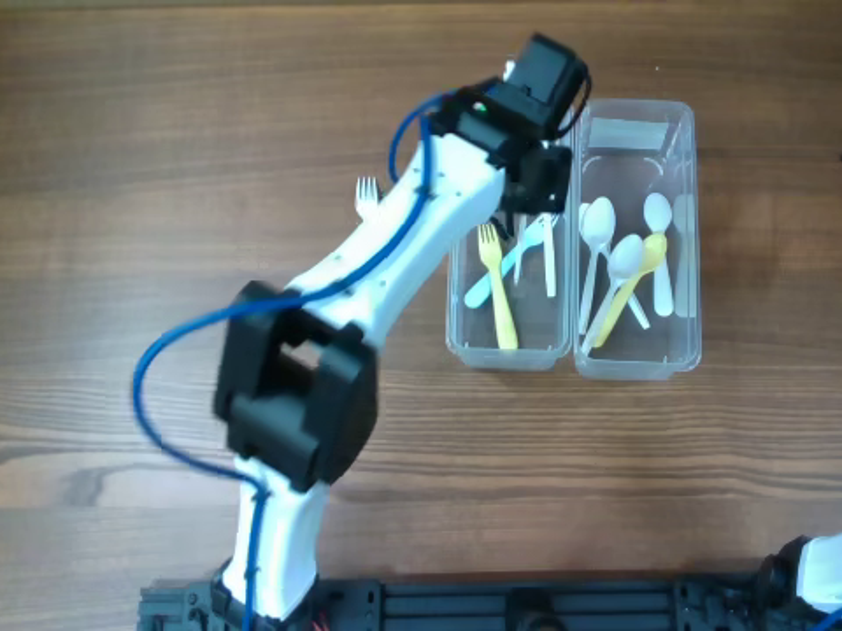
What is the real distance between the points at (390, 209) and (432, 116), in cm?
8.8
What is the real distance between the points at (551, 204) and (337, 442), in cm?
35.4
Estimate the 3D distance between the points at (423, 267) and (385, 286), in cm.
4.7
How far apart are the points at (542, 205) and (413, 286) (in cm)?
25.1
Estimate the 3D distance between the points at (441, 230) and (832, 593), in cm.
42.1
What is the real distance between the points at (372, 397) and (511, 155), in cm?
19.7
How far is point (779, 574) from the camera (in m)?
0.706
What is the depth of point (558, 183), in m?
0.754
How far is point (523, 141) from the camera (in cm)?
58.1
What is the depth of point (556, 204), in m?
0.755
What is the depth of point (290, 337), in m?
0.518
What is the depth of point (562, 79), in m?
0.650
